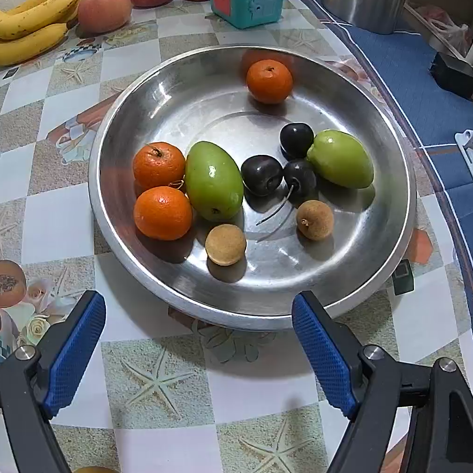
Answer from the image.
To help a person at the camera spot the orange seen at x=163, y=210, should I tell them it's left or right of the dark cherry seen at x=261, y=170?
left

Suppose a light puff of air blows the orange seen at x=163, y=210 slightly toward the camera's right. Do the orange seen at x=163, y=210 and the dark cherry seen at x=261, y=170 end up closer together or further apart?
closer together

